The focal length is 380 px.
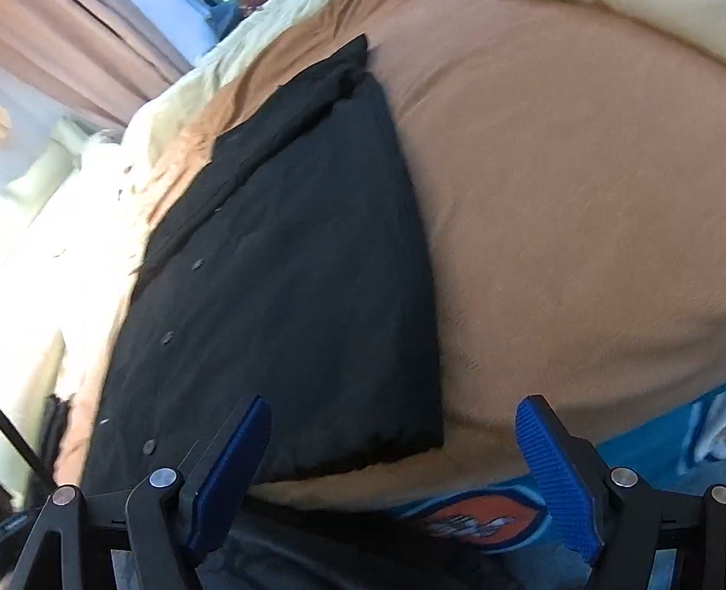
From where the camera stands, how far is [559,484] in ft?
0.242

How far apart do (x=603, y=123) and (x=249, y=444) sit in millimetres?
187

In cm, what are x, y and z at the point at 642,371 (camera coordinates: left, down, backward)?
(-9.2, 2.6, -10.3)

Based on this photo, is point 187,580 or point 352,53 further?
point 352,53

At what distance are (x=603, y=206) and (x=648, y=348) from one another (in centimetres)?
5.8

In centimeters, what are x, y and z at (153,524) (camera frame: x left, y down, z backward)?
(4.1, 4.3, -5.6)

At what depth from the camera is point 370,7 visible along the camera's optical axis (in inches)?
16.12

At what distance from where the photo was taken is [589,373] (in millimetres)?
113

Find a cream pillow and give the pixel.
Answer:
[709,14]

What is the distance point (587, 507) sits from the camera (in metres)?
0.060

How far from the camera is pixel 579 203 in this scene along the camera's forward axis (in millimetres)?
134

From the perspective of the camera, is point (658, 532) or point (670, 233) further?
point (670, 233)

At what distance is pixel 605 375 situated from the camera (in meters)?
0.110

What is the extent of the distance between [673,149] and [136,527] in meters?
0.209

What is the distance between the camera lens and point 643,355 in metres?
0.103

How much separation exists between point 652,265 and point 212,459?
0.476ft

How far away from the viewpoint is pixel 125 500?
6.6 centimetres
